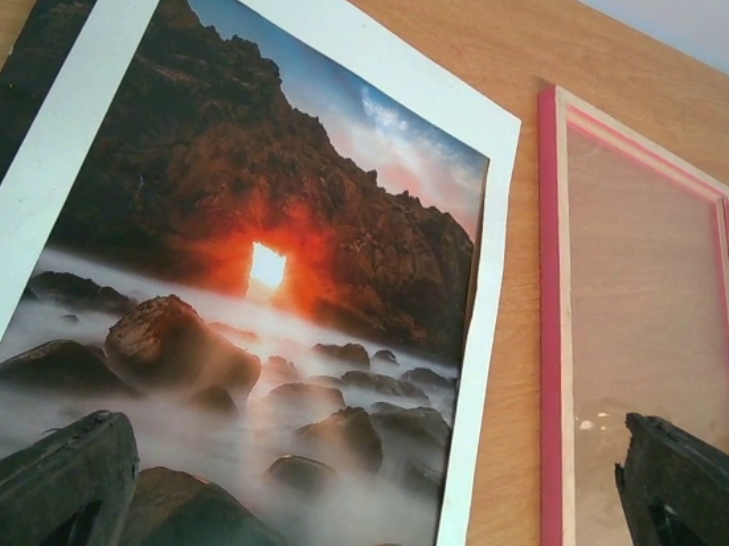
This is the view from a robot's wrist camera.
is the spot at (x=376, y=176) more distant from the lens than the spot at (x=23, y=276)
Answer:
yep
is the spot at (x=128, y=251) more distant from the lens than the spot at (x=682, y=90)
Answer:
nope
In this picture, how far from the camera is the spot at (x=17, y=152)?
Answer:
23.6 cm
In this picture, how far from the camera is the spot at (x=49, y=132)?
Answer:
24.5 cm
